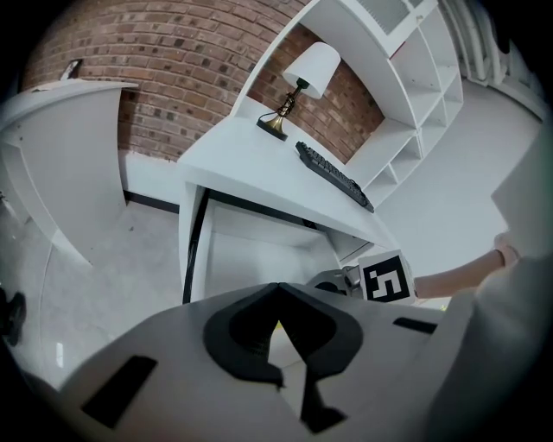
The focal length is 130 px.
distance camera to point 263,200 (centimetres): 11.5
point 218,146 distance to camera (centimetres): 12.4
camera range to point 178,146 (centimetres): 55.7
